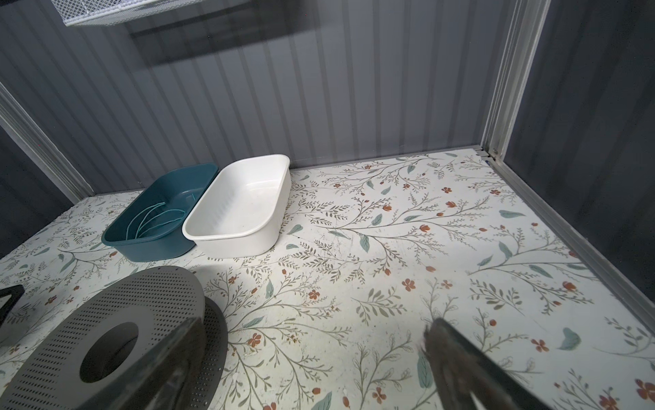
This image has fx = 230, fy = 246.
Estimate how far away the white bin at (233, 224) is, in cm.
46.4
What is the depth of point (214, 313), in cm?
32.8
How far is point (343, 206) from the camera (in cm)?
45.4
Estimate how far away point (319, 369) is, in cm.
25.2
